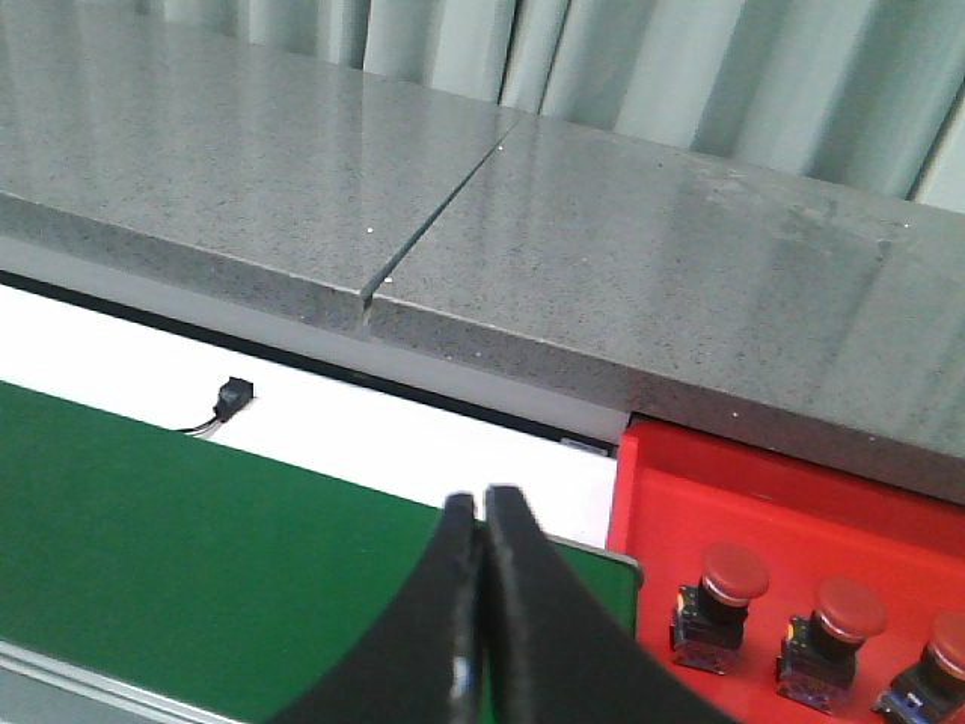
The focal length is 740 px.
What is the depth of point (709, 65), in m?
1.046
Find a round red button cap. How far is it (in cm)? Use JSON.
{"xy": [849, 604], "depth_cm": 40.8}
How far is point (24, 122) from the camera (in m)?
0.738
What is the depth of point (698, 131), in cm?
109.6
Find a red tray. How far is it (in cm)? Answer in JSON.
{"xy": [691, 490], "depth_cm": 58.2}
